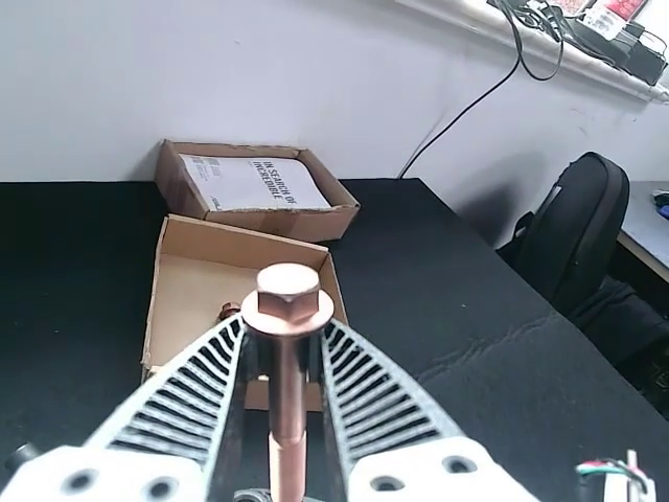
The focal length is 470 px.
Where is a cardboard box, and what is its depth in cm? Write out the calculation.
Position in the image: (309, 225)
Endpoints: (157, 164), (358, 206)
Span in the image = √((358 − 157)² + (206 − 164)²) = 205 px
Actual span ≈ 21.6 cm
Distance = focal length × actual span ÷ span in the image = 470 × 21.6 ÷ 205 = 49.5 cm
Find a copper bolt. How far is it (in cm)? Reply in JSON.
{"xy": [289, 307], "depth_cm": 11.2}
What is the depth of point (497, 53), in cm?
66.4
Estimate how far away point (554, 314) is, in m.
0.68
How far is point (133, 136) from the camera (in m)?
0.45
